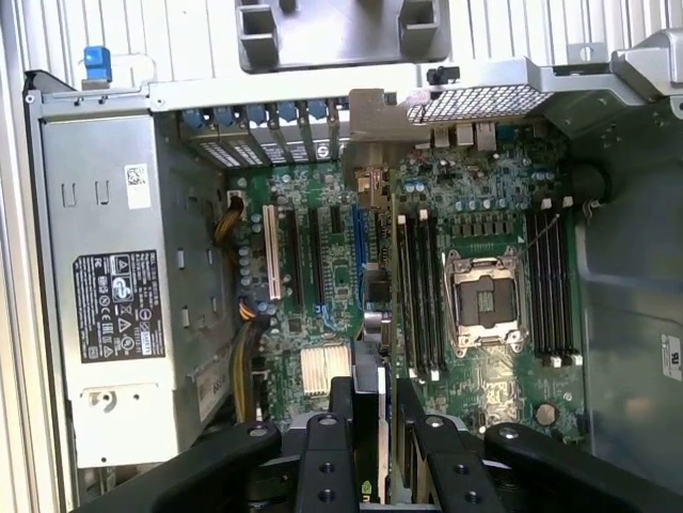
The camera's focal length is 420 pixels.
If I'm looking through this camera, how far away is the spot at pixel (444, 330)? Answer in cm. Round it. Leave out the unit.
40

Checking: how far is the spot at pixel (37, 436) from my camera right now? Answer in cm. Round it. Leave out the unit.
41

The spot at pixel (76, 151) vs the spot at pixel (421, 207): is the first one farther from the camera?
No.

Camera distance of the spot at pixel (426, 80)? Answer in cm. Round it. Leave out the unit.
25

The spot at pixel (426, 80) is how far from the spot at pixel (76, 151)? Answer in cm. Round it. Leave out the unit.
21

